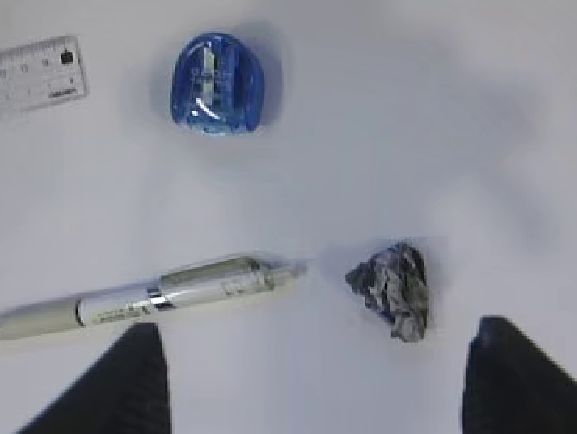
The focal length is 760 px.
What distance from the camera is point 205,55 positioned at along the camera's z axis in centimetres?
31.1

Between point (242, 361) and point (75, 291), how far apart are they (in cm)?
8.1

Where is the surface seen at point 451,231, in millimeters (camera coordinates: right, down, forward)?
(65, 6, 304)

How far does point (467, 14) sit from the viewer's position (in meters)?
0.304

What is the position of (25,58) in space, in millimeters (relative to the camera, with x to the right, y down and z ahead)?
(-119, -72, 350)

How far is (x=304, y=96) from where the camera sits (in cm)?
32.0

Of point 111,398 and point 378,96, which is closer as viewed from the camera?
point 111,398

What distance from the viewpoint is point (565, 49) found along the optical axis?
0.295 m

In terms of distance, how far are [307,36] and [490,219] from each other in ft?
0.351

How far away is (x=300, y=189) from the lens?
1.047 ft

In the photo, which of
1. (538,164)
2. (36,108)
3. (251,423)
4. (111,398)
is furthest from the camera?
(36,108)

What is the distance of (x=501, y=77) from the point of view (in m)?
0.301

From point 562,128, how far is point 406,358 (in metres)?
0.109

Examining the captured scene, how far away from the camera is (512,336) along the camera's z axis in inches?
4.34

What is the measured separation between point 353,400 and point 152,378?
0.704ft

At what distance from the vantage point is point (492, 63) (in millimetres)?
302

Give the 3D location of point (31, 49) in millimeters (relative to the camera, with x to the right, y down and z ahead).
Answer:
(-116, -76, 349)

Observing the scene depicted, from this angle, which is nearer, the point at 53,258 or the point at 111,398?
the point at 111,398

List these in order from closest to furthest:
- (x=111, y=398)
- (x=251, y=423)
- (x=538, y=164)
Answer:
(x=111, y=398), (x=538, y=164), (x=251, y=423)

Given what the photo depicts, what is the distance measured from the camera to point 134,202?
336 mm

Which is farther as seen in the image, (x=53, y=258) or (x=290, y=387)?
(x=53, y=258)

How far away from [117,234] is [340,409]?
121 mm

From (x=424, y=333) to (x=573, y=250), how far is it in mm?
66
